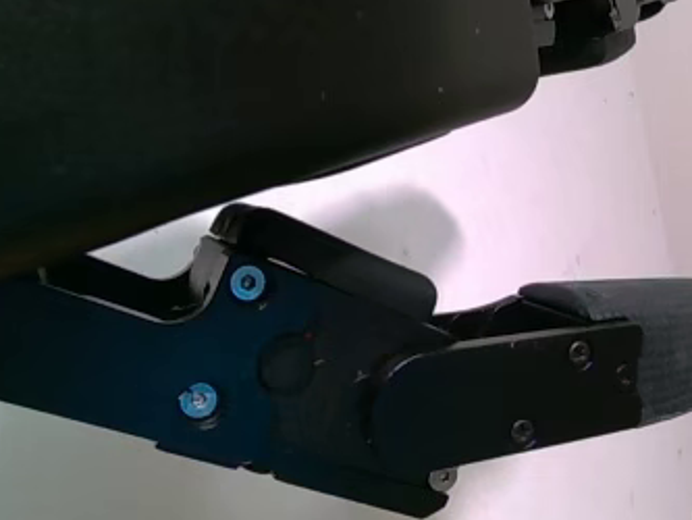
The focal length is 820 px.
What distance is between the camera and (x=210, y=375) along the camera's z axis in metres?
0.084

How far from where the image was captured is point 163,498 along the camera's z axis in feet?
0.664

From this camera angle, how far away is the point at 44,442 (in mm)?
182

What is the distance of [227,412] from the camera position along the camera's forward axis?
0.085 m

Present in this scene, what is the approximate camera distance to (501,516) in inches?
12.57

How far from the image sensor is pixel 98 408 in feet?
0.267

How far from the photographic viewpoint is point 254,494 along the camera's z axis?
22.4cm

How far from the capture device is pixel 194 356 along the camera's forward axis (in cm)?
8.3

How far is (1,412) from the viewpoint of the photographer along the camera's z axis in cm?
17.6
